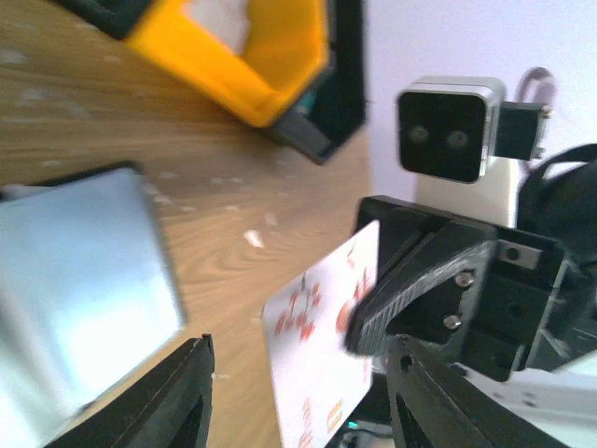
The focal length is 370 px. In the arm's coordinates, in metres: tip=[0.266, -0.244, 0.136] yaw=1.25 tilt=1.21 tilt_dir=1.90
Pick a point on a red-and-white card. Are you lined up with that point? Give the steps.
Red-and-white card: pixel (320, 382)
Going straight down, the gripper lands at: (280, 357)
Error right in the picture ≈ 0.027 m
Error up in the picture ≈ -0.012 m
Picture right, in the arm's axes = (cos(yaw), sin(yaw)) = (cos(1.25), sin(1.25)) = (0.315, 0.949)
Picture up, in the arm's axes = (-sin(yaw), cos(yaw)) = (-0.949, 0.315)
Move = error right × picture right + error up × picture up = 0.027 × (0.315, 0.949) + (-0.012) × (-0.949, 0.315) = (0.020, 0.022) m
Target = tip + move = (0.266, -0.244) + (0.020, 0.022) = (0.286, -0.222) m
Distance to move = √(0.020² + 0.022²) = 0.030 m
Lined up (within 0.02 m)? 0.030 ≥ 0.02, so no
